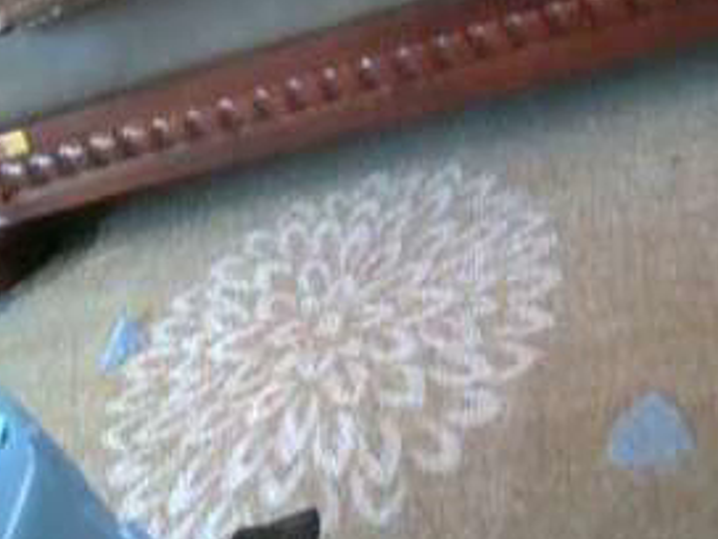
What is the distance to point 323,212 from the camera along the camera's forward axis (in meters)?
0.994

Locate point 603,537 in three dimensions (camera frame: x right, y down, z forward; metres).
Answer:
(0.162, 0.133, 0.553)

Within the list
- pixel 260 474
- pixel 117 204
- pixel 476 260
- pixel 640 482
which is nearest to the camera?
pixel 640 482

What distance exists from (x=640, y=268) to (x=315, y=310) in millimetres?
318

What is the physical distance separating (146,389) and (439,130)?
0.401 metres

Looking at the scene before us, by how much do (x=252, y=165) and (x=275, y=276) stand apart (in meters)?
0.241

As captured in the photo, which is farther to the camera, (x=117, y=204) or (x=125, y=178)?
(x=117, y=204)

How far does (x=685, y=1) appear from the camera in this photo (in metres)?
0.790

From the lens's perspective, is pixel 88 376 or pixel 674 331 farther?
pixel 88 376

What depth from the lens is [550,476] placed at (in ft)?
1.988

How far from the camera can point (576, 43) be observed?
82.8cm

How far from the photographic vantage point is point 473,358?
0.726 meters

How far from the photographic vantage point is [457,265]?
82.6 cm

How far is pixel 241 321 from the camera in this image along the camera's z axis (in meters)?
0.901

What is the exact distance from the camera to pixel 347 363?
0.785 metres

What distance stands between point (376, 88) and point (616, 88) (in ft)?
0.925

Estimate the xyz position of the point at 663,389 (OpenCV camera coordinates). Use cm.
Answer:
(22.8, 6.7, 61.9)

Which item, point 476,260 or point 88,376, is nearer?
point 476,260

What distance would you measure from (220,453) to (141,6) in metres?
0.373

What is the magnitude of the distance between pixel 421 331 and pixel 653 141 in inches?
11.56

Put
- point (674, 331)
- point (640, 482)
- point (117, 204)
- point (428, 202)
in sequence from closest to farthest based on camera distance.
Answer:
point (640, 482), point (674, 331), point (428, 202), point (117, 204)

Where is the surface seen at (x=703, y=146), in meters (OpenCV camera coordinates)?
(0.342, -0.092, 0.815)

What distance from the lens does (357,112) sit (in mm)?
908
